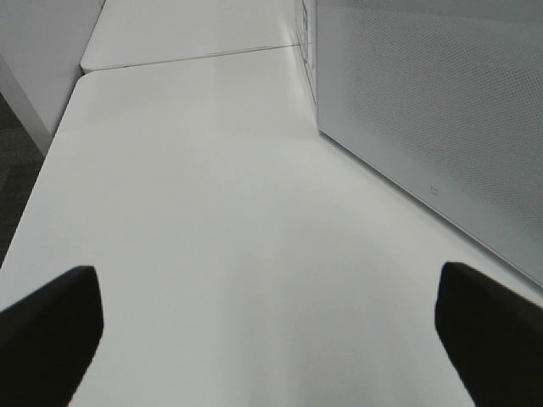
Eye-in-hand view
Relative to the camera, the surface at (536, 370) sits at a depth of 8 cm.
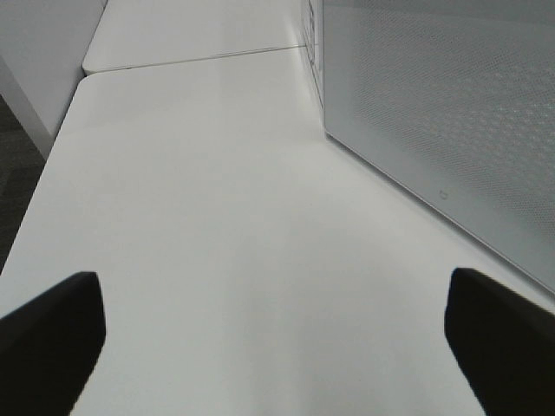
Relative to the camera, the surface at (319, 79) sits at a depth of 53 cm.
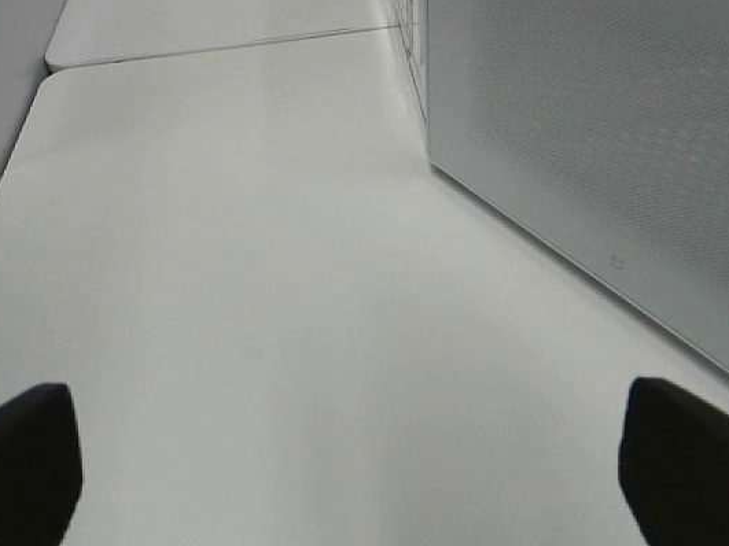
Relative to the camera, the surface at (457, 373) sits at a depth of 42 cm.
